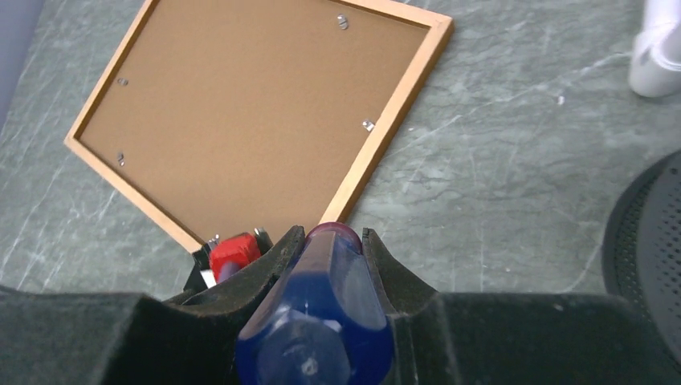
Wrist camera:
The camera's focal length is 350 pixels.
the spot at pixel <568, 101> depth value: 294 mm
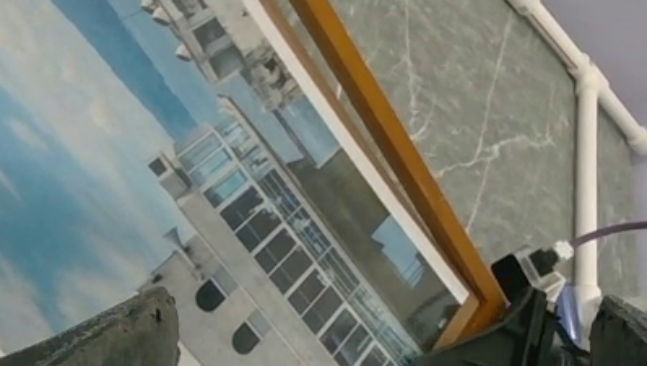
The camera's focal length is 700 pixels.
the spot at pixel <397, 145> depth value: 537 mm
